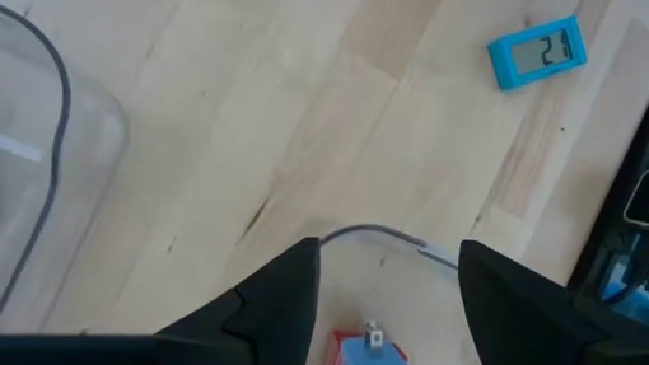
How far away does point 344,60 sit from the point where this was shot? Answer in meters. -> Around 0.267 m.
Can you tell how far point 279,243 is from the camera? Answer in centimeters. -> Somewhere near 26.4 cm.
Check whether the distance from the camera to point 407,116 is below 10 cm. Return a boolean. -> false
